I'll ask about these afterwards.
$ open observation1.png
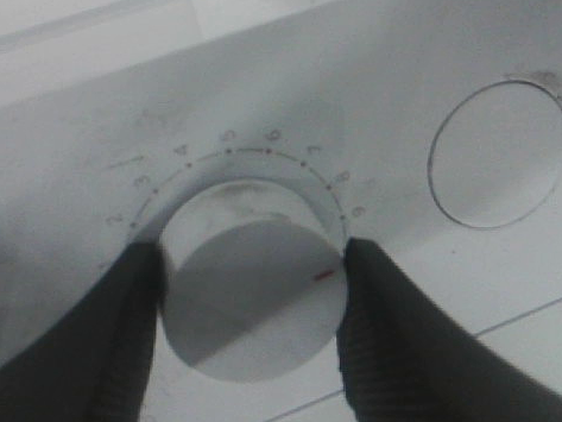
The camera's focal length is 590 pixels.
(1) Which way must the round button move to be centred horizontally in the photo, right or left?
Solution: Left.
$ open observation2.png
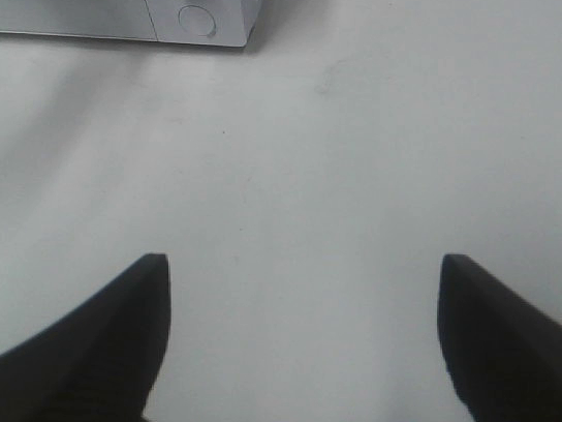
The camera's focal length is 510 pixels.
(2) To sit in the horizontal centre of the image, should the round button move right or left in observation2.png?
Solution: Right.
